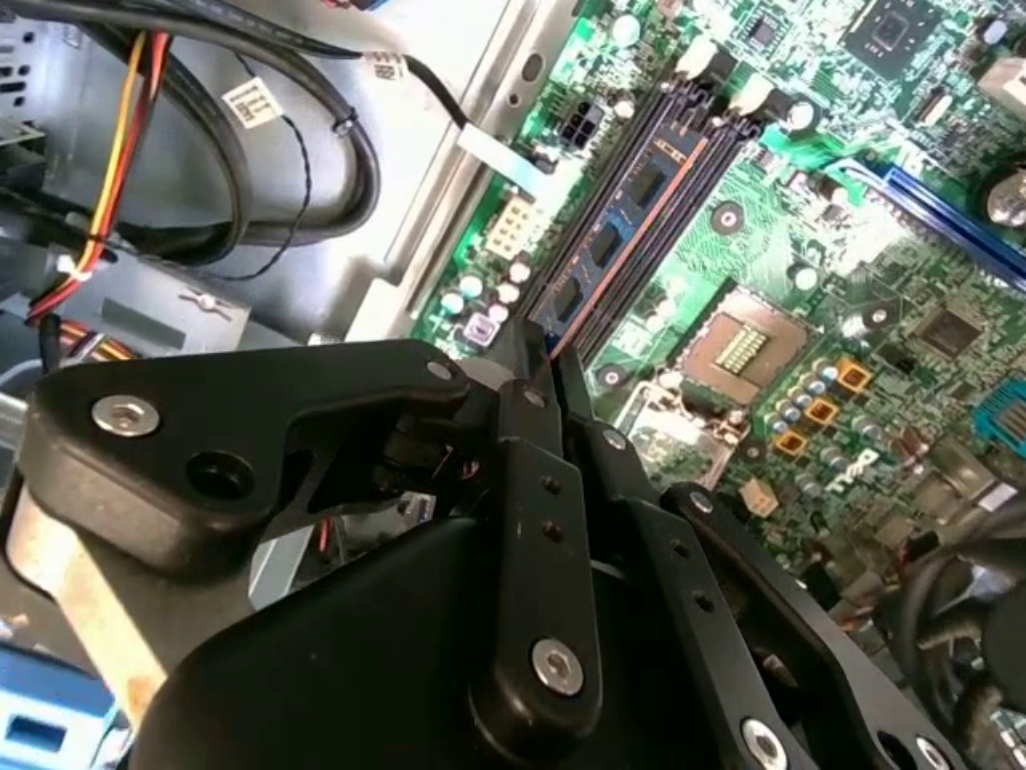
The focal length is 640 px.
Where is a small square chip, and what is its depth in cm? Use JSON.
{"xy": [946, 329], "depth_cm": 24.4}
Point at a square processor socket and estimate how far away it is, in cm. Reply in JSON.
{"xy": [749, 340], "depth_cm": 24.9}
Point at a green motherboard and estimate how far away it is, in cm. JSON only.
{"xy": [807, 360], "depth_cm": 25.4}
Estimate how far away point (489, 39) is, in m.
0.212
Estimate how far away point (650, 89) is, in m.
0.205
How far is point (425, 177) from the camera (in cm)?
23.4
